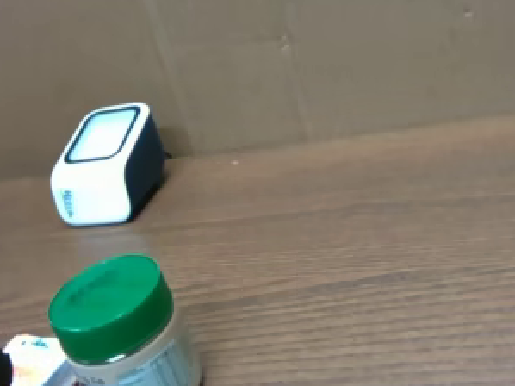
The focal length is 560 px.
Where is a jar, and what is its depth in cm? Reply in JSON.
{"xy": [116, 321], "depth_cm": 29.1}
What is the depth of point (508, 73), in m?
0.579
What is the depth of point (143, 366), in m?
0.304
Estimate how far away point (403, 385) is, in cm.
31.4
